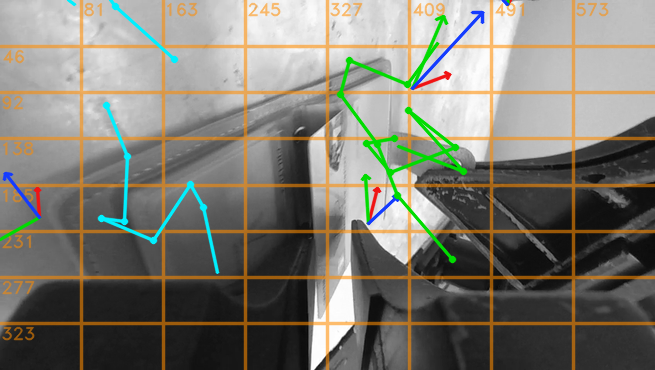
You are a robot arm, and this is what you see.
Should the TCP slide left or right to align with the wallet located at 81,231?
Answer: left
